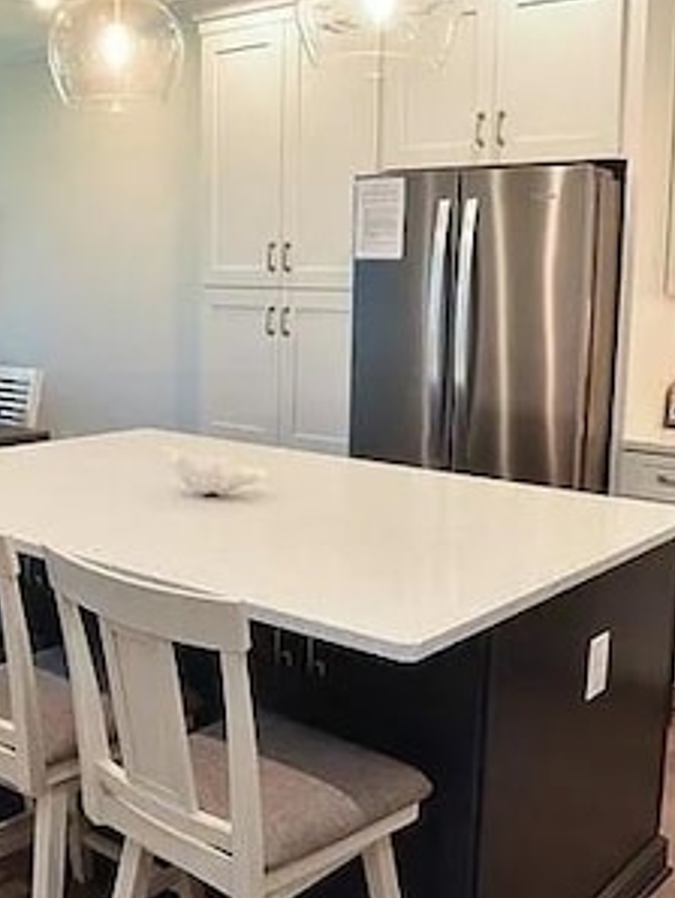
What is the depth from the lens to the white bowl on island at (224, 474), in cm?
264.5
